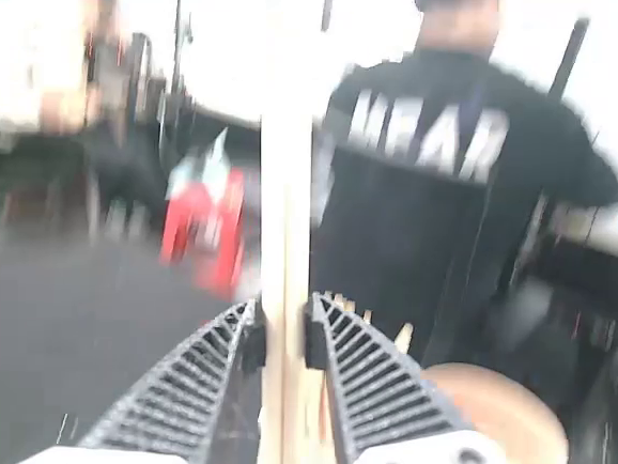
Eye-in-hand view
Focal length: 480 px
> i need the depth for the spot at pixel [426, 241]
a. 812 millimeters
b. 1410 millimeters
a
> For the spot at pixel [182, 99] and the spot at pixel [32, 319], which is farther from the camera?
a. the spot at pixel [182, 99]
b. the spot at pixel [32, 319]
a
> Depth order question: does the spot at pixel [137, 253] come after the spot at pixel [186, 76] going away from the camera?
a. No
b. Yes
a
